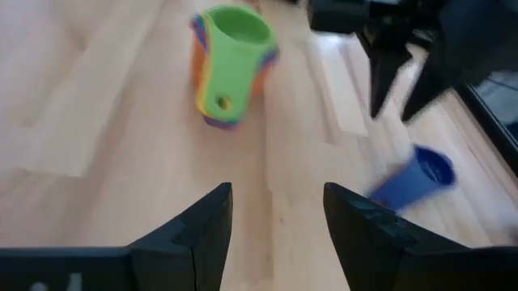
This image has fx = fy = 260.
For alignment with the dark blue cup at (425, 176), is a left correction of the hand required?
No.
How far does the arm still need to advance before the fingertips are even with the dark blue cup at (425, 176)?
Around 15.1 cm.
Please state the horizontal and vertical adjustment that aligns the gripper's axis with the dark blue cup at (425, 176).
16.6 cm right / 6.9 cm down.
